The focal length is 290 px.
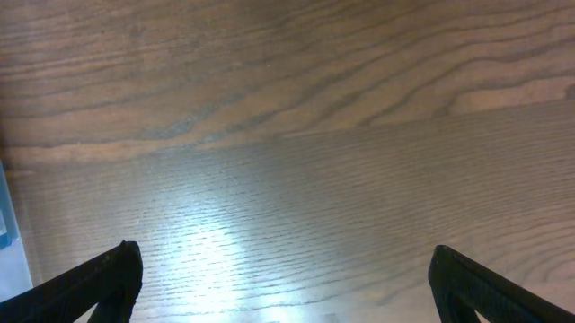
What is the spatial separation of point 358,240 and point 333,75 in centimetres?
15.0

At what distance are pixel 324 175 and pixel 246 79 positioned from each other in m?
0.105

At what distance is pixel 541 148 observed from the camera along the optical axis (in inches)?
10.13

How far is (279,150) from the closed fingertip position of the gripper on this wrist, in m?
0.163

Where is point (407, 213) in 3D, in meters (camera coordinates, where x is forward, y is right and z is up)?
(0.266, 0.112, -0.049)

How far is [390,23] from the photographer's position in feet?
0.764

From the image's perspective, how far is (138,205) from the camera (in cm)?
25.8

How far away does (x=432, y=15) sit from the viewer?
0.232 m

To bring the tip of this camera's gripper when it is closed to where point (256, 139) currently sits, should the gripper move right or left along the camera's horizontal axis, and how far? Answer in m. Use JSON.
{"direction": "left", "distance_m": 0.024}

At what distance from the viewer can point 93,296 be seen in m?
0.073

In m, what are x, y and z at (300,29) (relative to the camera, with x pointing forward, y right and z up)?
(0.232, 0.012, 0.105)

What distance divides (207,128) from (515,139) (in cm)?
26.9

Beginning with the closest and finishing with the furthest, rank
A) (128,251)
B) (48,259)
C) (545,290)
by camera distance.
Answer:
(128,251) < (48,259) < (545,290)

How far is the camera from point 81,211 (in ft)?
0.846

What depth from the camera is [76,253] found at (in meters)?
0.266

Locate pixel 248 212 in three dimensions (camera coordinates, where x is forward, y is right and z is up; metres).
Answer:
(0.262, -0.033, -0.047)

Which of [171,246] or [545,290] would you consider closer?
[171,246]

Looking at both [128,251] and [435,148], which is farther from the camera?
[435,148]

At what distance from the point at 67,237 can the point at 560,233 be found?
45.9cm

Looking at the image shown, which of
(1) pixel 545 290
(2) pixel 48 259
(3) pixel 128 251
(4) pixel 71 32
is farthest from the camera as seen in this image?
(1) pixel 545 290

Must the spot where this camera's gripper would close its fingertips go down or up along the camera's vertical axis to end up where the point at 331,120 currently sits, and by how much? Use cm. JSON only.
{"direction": "up", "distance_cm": 6.8}

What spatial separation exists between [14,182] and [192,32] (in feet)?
0.665

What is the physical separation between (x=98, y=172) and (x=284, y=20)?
0.667ft

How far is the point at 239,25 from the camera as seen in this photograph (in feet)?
0.755

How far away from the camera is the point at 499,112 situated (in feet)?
0.819

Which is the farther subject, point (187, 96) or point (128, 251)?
point (187, 96)

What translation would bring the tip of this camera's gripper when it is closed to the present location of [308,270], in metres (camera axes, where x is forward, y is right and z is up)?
(0.180, 0.023, -0.070)
